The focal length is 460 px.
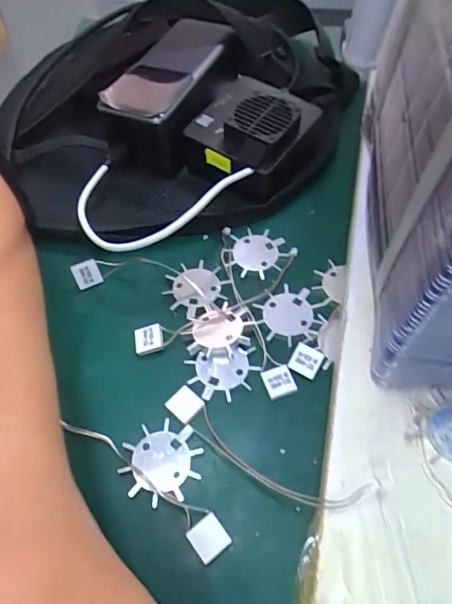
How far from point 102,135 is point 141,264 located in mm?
124

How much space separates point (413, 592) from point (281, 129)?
256 mm

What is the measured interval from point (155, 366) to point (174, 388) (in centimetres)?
1.9

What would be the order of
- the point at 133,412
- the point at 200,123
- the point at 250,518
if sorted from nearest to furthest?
the point at 250,518 < the point at 133,412 < the point at 200,123

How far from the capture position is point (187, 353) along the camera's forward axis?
0.259 metres

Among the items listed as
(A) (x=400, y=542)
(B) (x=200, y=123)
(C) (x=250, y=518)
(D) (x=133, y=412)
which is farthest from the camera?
(B) (x=200, y=123)

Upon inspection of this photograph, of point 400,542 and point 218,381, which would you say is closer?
point 400,542

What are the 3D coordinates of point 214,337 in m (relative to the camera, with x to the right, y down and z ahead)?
(-0.006, 0.020, 0.255)

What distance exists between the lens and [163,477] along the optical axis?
0.223 m

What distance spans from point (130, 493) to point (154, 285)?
12.3 centimetres

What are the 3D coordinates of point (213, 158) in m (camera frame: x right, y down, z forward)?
(-0.009, -0.098, 0.315)

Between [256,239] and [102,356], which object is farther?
[256,239]

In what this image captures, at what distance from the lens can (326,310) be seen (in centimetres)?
27.0

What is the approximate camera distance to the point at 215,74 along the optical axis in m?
0.347

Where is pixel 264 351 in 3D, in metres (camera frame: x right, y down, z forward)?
(0.022, 0.028, 0.260)

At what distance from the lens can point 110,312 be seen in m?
0.282

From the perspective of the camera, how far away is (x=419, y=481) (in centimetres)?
19.9

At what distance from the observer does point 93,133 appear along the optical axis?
351 mm

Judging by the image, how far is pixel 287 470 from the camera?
0.228m

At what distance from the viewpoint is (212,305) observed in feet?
0.900

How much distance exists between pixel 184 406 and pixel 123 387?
0.120ft

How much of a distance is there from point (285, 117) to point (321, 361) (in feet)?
0.532

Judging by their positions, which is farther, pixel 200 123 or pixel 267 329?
pixel 200 123
